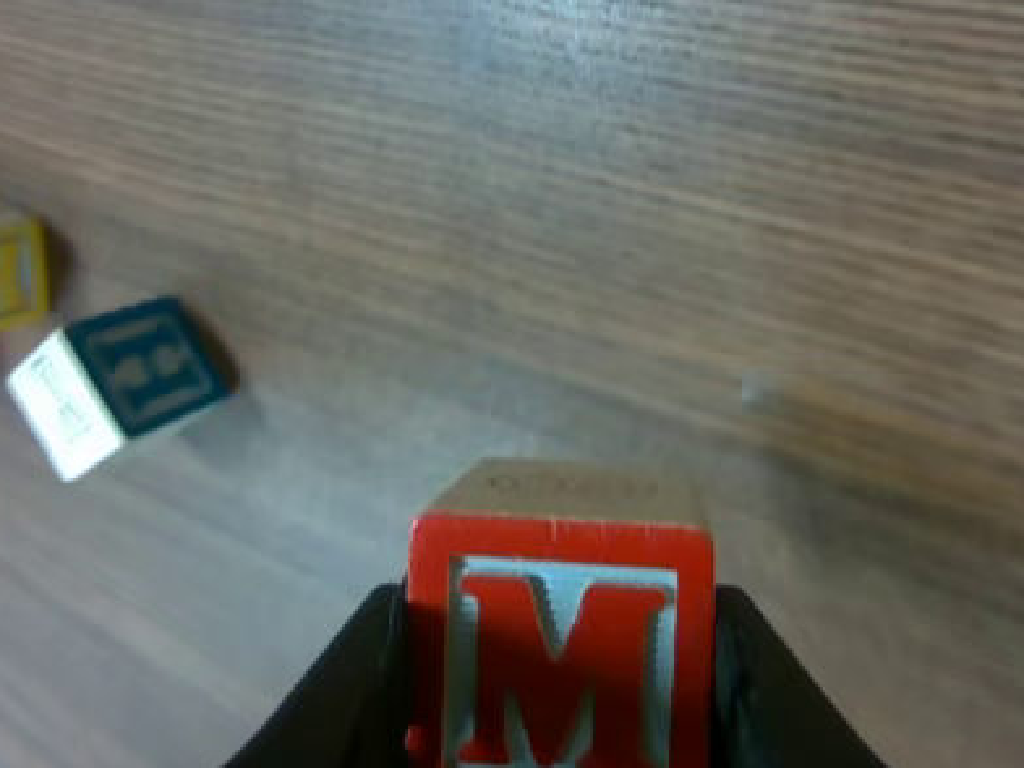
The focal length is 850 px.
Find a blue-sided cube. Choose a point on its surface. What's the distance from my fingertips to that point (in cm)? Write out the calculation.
Where the fingertips would meet: at (565, 629), depth ~ 9.5 cm
Blue-sided cube: at (160, 382), depth ~ 19.5 cm
Forward = object depth - fingertip depth = 19.5 - 9.5 = 10.0 cm
Right of the fingertips ~ -9.4 cm
Down from the fingertips ~ -2.0 cm
Straight-line distance = sqrt(forward**2 + right**2 + down**2) = sqrt(10.0**2 + (-9.4)**2 + (-2.0)**2) = 13.9 cm
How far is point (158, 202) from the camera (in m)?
0.199
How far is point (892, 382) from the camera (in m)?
0.133
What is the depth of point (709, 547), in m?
0.080
